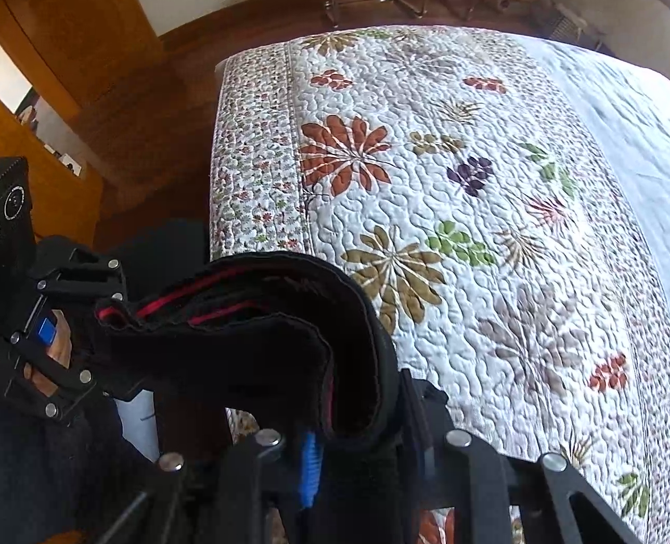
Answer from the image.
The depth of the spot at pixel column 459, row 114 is 19.9 in.
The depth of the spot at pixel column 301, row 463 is 2.7 in.
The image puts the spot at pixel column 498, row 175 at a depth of 18.1 in.
